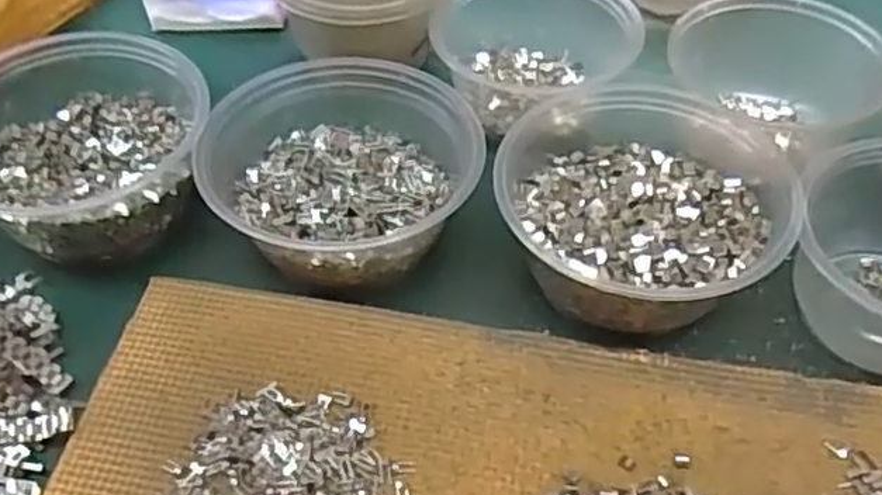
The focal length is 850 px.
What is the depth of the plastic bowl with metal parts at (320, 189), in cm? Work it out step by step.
Edge pixels: (192, 164), (485, 164)
Physical span: about 14.7 cm
Apparent span = 485 - 192 = 293 px
Distance from the camera = focal length * physical span / apparent span = 850 * 14.7 / 293 = 42.6 cm
